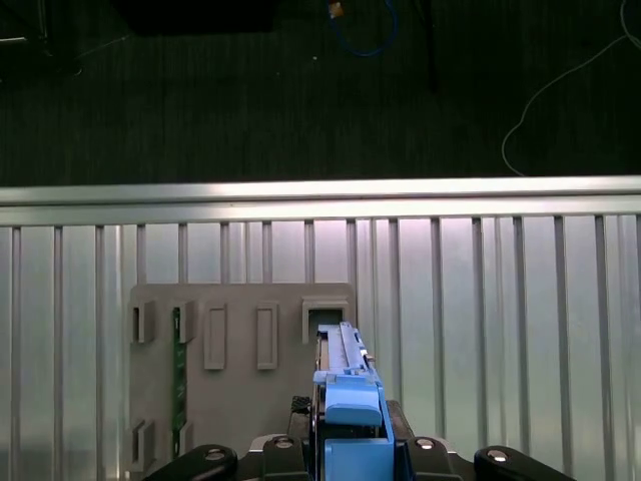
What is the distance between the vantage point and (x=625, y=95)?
3.961 ft

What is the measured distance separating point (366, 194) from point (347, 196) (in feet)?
0.059

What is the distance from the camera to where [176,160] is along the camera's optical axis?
1163 mm

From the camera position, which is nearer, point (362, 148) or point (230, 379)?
point (230, 379)

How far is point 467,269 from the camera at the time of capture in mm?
376

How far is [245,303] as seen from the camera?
0.362 meters

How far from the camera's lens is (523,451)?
370 mm

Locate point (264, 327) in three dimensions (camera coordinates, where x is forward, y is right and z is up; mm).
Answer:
(355, -50, -73)

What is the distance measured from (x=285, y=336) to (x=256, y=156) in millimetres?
890

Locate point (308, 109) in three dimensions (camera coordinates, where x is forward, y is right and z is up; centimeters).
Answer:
(117.7, -3.6, 40.3)

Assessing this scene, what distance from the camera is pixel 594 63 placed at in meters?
1.215

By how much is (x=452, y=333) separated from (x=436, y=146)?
3.013 feet

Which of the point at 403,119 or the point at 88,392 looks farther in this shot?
the point at 403,119

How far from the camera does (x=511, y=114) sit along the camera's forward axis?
1194mm

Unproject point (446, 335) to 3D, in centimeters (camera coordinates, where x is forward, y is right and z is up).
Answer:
(37.3, 11.8, -8.5)

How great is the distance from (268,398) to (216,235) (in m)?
0.157

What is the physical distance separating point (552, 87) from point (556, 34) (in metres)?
0.174

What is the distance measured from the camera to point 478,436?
1.214ft

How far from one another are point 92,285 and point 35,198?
9.7cm

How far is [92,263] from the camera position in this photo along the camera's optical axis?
369 mm

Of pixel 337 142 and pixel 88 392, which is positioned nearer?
pixel 88 392
